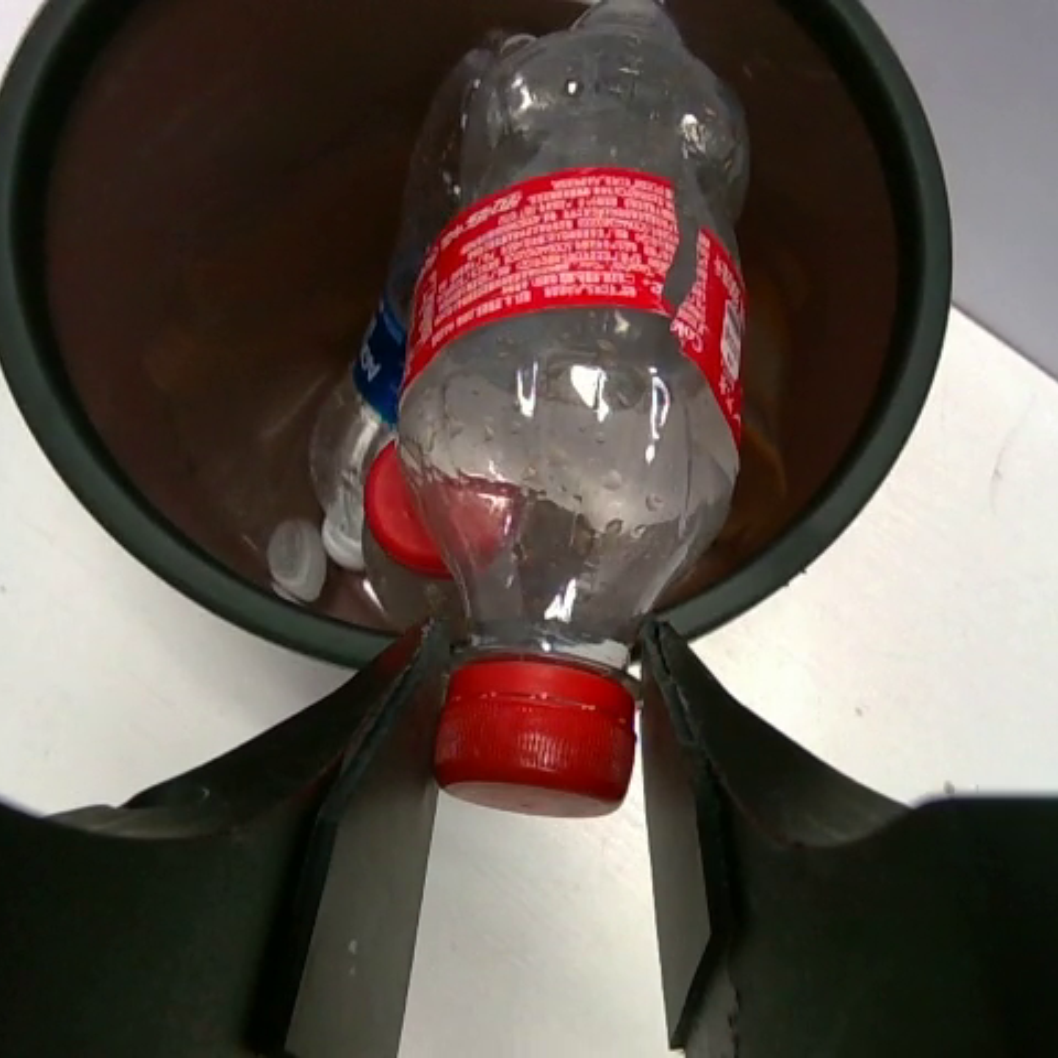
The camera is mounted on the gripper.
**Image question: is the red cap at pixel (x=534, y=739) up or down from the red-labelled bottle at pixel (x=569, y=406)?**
down

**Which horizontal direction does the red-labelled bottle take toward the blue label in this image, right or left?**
left

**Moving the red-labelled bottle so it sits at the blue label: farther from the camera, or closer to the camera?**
farther

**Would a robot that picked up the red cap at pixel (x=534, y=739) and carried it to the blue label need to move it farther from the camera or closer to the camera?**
farther

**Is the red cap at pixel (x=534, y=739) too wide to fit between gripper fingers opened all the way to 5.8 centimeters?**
No.

